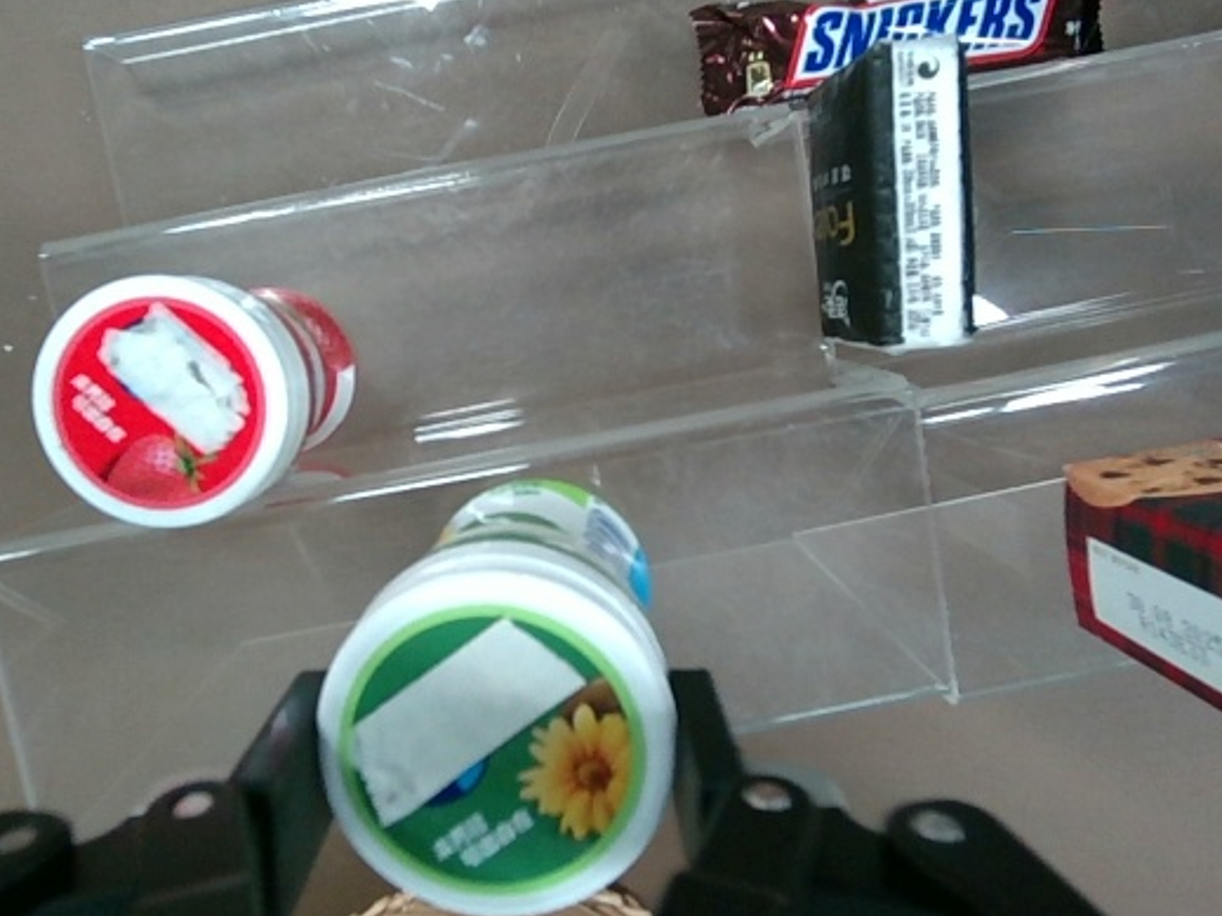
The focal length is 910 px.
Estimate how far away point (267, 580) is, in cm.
24.0
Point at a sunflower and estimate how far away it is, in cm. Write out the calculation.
Pixel: (580, 771)
Edges: (560, 821), (595, 716)
Size in pixels = √((595 − 560)² + (821 − 716)²) = 111 px
Actual size ≈ 1.7 cm
Depth = focal length × actual size ÷ size in pixels = 910 × 1.7 ÷ 111 = 13.9 cm
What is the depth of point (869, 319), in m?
0.23
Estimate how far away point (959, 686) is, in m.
0.23
